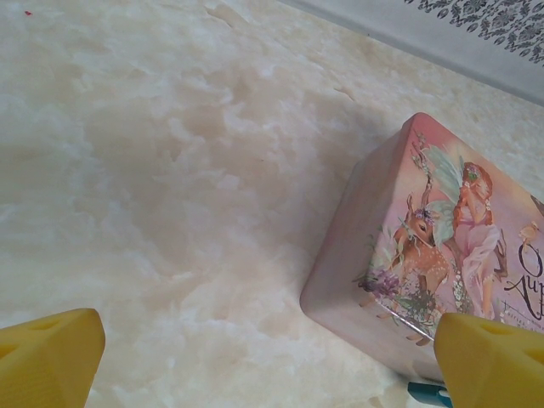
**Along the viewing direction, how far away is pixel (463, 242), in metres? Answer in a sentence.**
Pixel (463, 242) lies at roughly 0.236 metres from the camera.

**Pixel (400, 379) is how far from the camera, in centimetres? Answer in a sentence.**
The z-distance from the camera to pixel (400, 379) is 27.1 centimetres.

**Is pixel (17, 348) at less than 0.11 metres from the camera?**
yep

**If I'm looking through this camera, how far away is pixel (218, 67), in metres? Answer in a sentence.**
From the viewpoint of this photo, pixel (218, 67) is 0.323 metres away.

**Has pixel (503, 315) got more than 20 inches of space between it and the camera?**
nope

